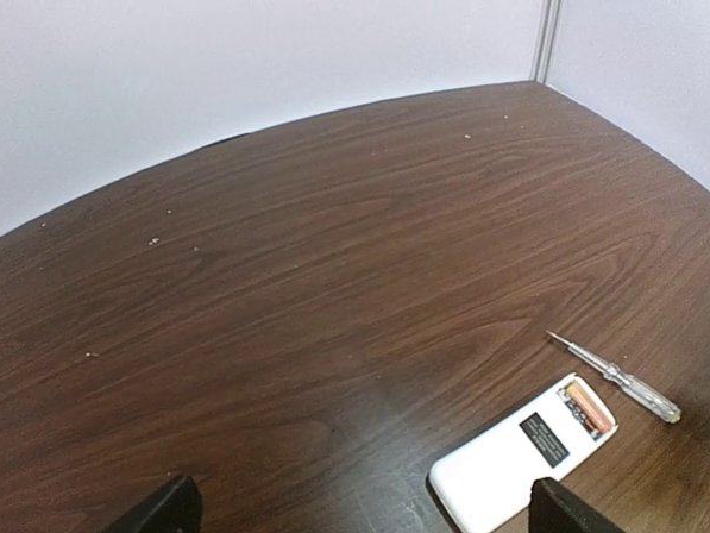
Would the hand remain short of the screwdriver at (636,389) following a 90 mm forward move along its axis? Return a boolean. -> true
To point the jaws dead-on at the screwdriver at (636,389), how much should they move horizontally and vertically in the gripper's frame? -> 208 mm to the right, then 80 mm down
